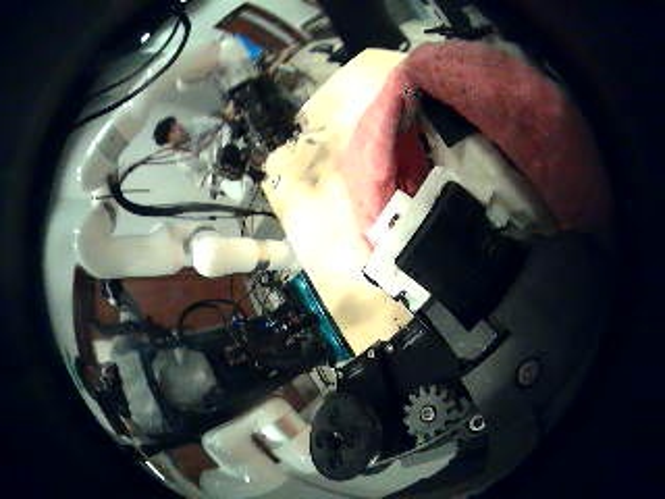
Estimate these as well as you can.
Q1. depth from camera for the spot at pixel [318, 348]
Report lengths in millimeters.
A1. 465

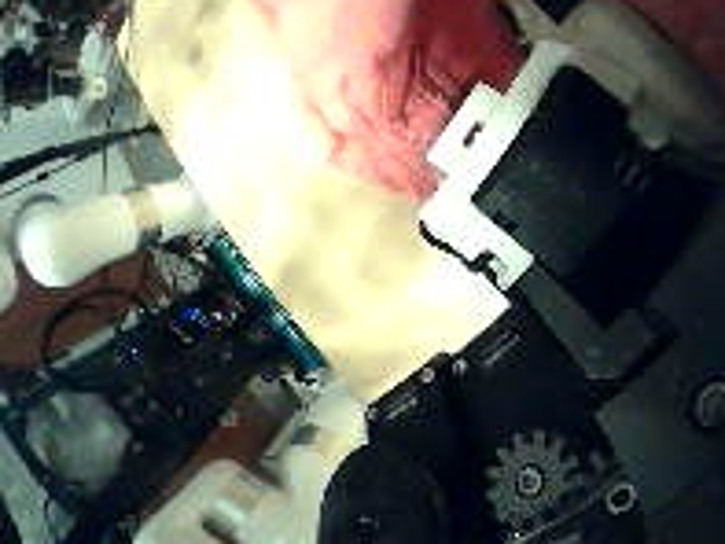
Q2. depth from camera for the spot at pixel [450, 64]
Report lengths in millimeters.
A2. 202

